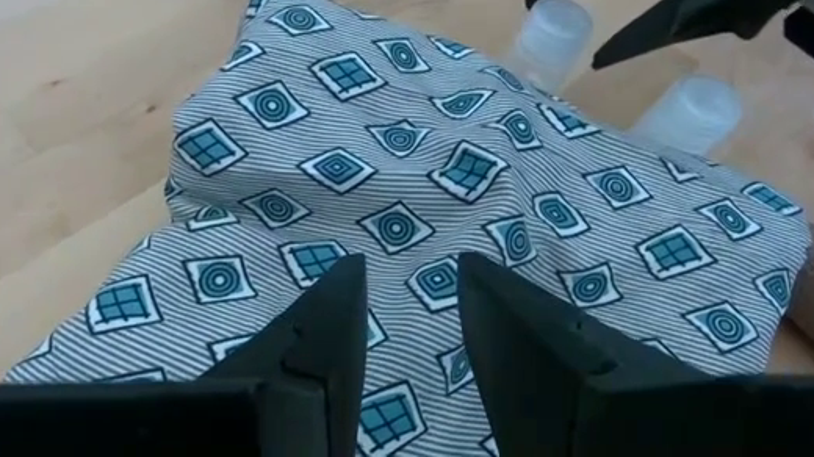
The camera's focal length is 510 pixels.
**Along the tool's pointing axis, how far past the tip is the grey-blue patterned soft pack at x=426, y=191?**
0.055 m

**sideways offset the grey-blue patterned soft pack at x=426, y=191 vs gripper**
Right 0.009 m

